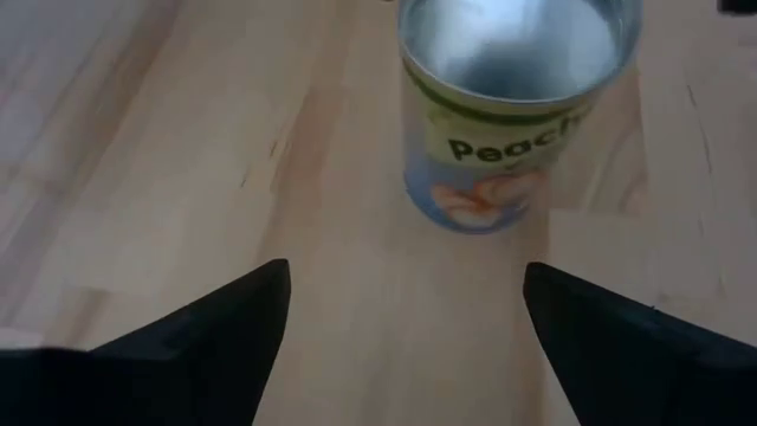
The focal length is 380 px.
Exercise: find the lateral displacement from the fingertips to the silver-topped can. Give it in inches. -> Should be 1.1 in right.
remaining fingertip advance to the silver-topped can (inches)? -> Still 0.9 in.
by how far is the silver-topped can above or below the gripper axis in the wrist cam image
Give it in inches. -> 2.4 in up.
